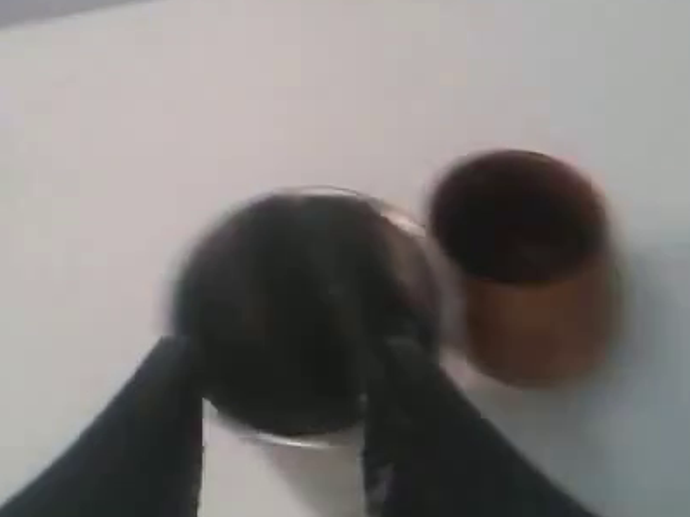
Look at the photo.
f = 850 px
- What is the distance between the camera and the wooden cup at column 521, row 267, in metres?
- 0.394 metres.
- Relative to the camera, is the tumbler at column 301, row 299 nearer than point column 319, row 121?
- Yes.
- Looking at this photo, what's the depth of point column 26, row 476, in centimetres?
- 40.1 centimetres.
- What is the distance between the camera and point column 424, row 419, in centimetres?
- 9.5 centimetres.
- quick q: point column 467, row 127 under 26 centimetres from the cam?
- No.
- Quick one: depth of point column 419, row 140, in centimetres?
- 49.3 centimetres.
